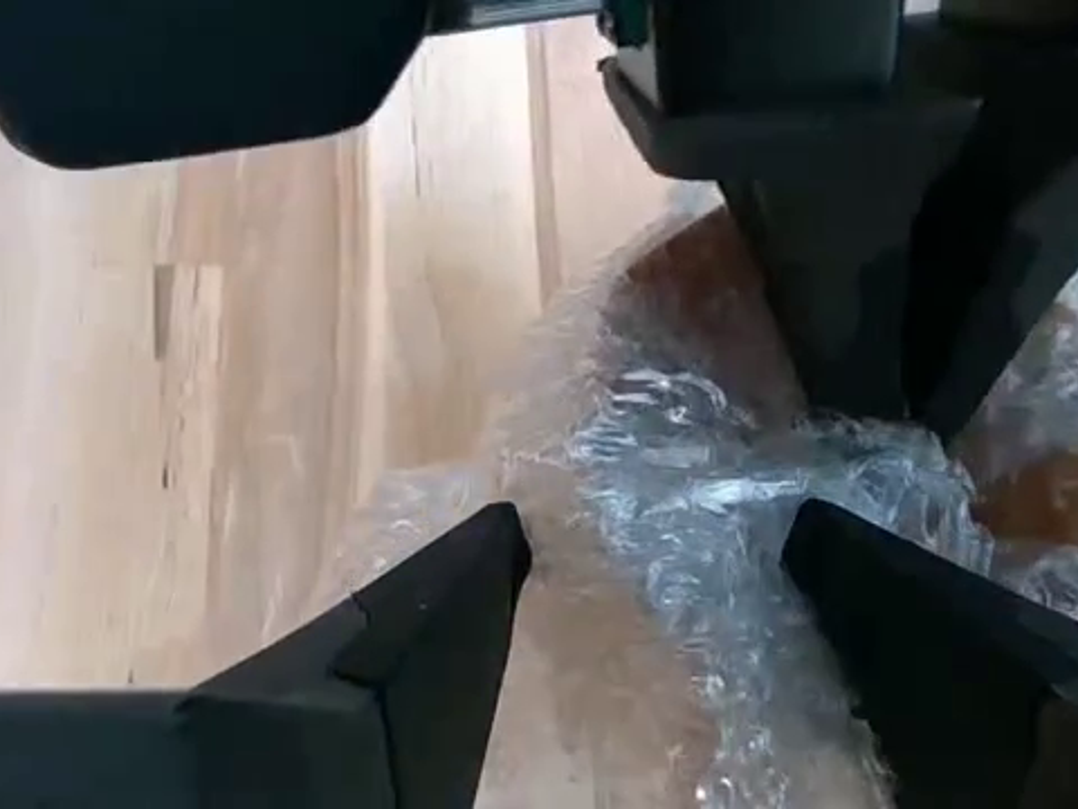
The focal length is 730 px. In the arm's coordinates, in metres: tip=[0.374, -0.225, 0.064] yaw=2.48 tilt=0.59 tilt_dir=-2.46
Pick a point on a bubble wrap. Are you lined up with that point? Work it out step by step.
Bubble wrap: pixel (674, 706)
Where the gripper would land: (666, 537)
Error right in the picture: about 0.000 m
Error up in the picture: about -0.023 m
Picture right, in the arm's axes = (cos(yaw), sin(yaw)) = (cos(2.48), sin(2.48)) = (-0.789, 0.614)
Picture up, in the arm's axes = (-sin(yaw), cos(yaw)) = (-0.614, -0.789)
Move = error right * picture right + error up * picture up = 0.000 * (-0.789, 0.614) + (-0.023) * (-0.614, -0.789) = (0.014, 0.018) m
Target = tip + move = (0.374, -0.225) + (0.014, 0.018) = (0.388, -0.207) m
Length of the move = sqrt(0.014^2 + 0.018^2) = 0.023 m
Lined up (within 0.02 m)? 0.023 >= 0.02, so no
